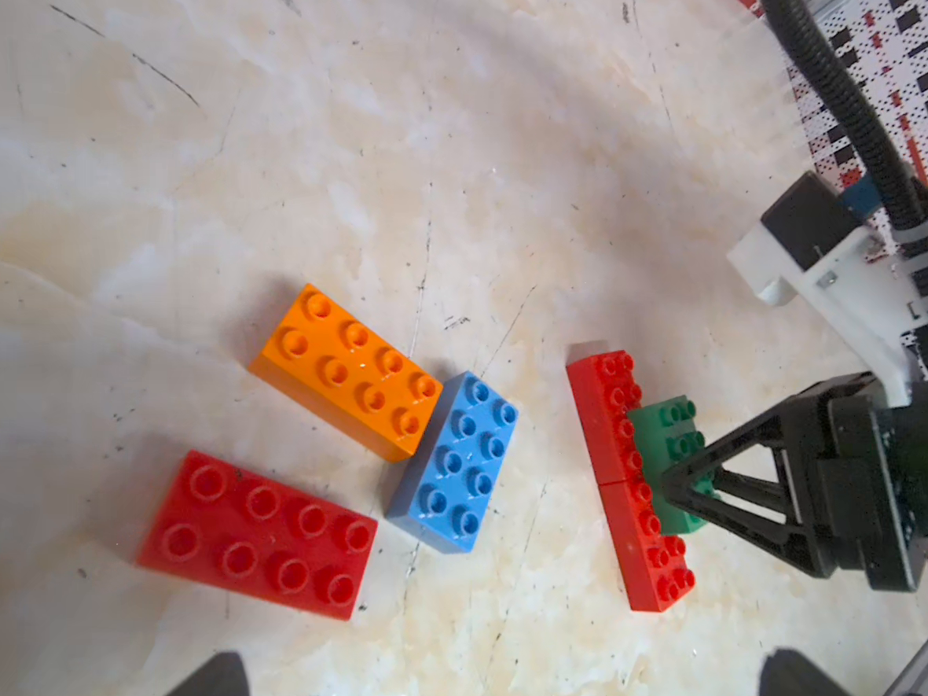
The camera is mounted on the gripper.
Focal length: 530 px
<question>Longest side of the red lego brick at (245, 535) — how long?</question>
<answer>around 2.4 in</answer>
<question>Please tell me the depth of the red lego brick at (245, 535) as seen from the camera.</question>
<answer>around 6.2 in</answer>
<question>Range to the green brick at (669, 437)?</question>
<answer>around 10.8 in</answer>
